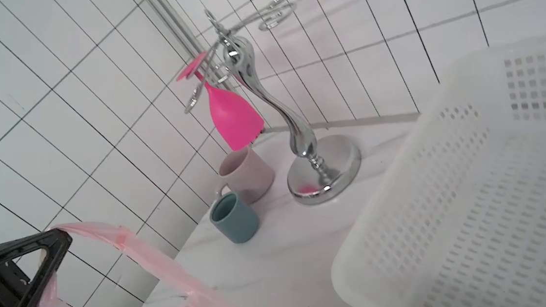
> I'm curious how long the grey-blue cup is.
About 0.099 meters
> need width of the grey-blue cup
About 0.070 meters
